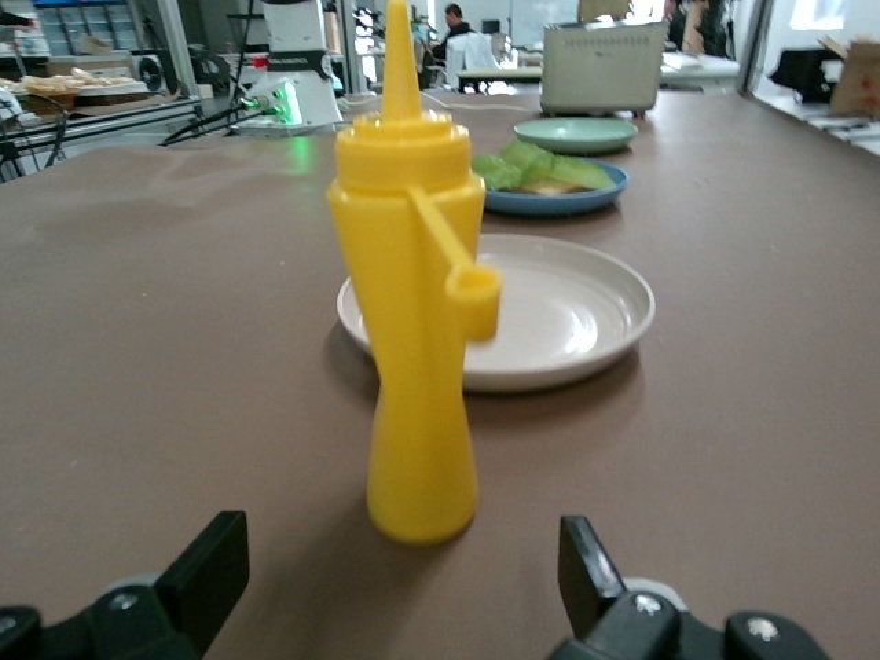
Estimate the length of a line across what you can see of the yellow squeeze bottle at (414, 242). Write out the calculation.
True size ≈ 16.7 cm
Opposite edges: (387, 31), (452, 537)
Size in pixels = √((452 - 387)² + (537 - 31)²) = 510 px
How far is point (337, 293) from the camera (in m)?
0.403
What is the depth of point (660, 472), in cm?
23.1
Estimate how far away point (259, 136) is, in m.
1.082
